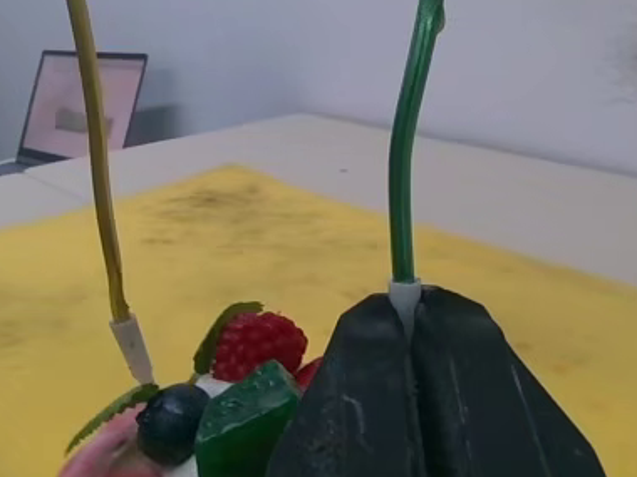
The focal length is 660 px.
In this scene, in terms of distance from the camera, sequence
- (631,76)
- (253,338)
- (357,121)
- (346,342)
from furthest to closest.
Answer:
(357,121) > (631,76) > (253,338) > (346,342)

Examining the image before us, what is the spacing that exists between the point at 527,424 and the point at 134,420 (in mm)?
84

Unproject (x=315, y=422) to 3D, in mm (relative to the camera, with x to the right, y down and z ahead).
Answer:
(0, 19, 67)

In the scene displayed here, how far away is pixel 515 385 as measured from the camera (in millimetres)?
70

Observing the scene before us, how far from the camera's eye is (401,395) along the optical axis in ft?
0.224

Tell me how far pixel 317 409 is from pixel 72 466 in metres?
0.082

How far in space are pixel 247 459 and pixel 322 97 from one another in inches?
30.65

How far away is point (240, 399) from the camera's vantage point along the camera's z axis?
111 millimetres

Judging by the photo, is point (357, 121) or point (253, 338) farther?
point (357, 121)

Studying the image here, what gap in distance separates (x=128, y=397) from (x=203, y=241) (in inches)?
11.38

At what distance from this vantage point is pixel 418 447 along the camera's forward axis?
0.208 ft

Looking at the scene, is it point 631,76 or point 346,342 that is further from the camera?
point 631,76

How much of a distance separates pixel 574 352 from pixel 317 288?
0.438 feet

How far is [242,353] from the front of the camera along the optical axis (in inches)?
5.06

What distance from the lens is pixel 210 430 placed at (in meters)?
0.106

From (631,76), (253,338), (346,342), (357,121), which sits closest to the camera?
(346,342)

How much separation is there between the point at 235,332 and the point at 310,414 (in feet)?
0.215

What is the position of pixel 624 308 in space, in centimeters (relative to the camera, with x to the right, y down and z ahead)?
(15.8, 3.6, 32.6)

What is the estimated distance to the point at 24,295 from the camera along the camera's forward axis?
354 millimetres

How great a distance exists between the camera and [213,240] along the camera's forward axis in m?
0.421

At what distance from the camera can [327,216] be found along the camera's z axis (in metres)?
0.455

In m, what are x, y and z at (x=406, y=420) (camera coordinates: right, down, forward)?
(0.009, 0.018, 0.065)
